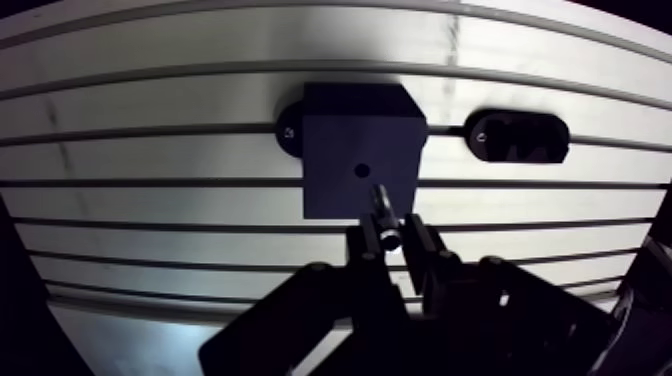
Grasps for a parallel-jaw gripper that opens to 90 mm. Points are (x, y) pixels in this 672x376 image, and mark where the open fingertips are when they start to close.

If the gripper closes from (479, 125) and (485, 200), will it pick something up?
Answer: No

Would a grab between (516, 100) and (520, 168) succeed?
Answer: Yes

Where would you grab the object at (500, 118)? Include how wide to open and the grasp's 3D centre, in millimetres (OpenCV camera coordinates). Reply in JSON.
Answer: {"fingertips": [[519, 96], [523, 172]], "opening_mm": 73, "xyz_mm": [170, -47, 291]}

